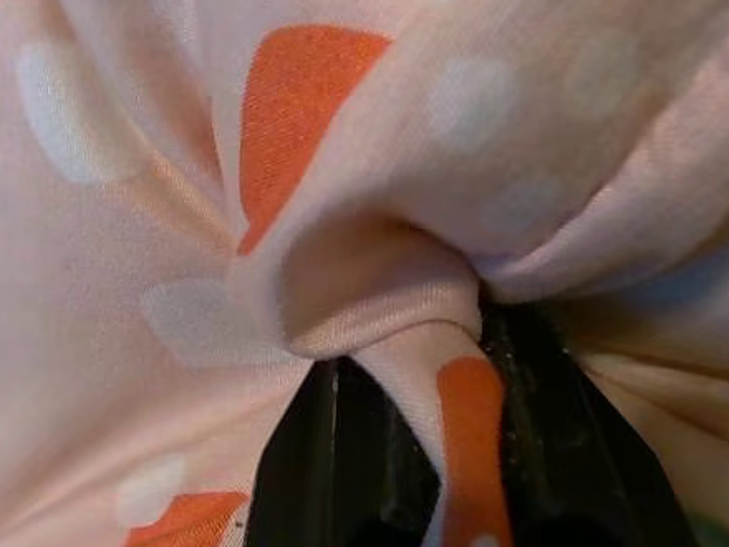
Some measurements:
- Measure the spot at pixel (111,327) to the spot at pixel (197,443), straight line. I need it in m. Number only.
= 0.022
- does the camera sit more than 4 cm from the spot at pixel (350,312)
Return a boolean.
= True
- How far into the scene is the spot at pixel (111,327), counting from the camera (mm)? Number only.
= 102
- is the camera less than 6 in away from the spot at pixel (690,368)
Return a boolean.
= True
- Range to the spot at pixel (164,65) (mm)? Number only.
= 82
